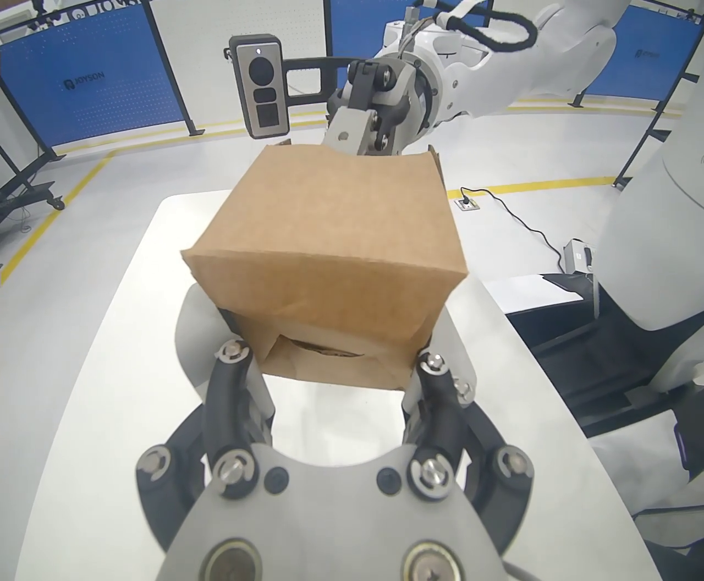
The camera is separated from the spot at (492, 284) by 76.5cm.
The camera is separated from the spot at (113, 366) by 33.4cm.
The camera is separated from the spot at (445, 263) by 7.2cm.
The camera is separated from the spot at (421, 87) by 19.6cm.
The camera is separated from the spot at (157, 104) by 243.8cm.
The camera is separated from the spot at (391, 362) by 10.0cm.
